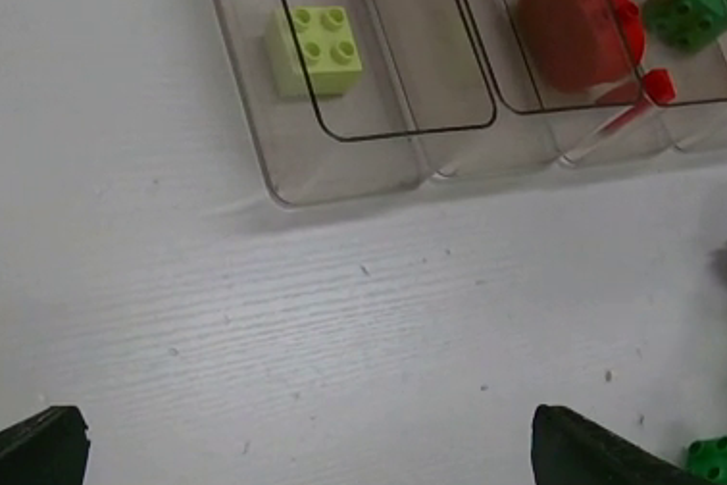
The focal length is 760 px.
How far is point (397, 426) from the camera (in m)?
0.311
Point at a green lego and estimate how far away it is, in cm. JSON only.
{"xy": [324, 31], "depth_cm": 32.1}
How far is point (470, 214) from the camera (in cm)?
35.1
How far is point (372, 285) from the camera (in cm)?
32.3
